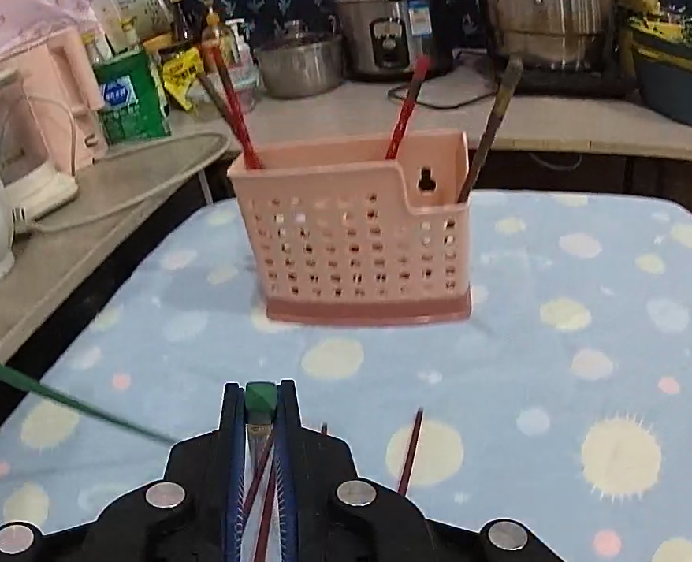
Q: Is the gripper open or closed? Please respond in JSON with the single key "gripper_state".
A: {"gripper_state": "closed"}
Q: Find which of the point at 53,119 and the green detergent bottle at 127,98 lies farther from the camera.
A: The green detergent bottle lies farther out.
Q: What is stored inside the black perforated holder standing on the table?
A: The holder is pink, not black; it contains sticks.
Q: the depth at the back counter at 605,127?
A: Somewhere near 66.2 centimeters.
Q: I need to know: is the rice cooker at 385,18 nearer the camera than the blue spotted cloth at 613,339 is? Yes or no?
A: No.
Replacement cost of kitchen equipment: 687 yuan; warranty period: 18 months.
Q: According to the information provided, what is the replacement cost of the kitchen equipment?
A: The replacement cost of the kitchen equipment is 687 yuan.
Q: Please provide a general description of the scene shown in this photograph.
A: The photograph shows a kitchen in which a table is covered with a light blue cloth bearing spots of several colours. A perforated pink plastic holder containing several sticks stands on the table, with a black gripper in the foreground. Behind the table, a counter holds cookware, bottles and other household items.
